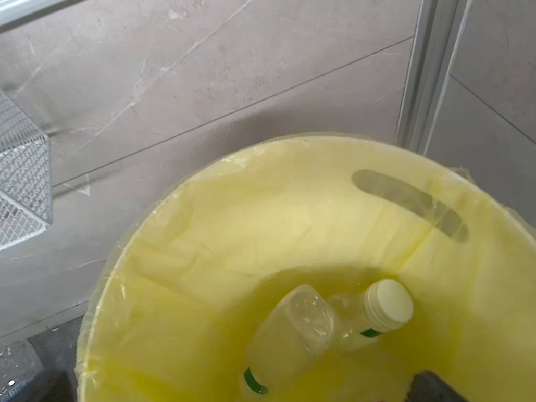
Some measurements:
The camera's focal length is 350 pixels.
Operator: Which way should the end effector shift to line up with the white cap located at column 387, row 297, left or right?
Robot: right
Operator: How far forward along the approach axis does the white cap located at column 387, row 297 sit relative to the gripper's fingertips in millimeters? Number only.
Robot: 177
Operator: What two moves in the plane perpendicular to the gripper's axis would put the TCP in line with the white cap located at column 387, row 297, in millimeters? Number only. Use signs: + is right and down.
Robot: (137, 139)
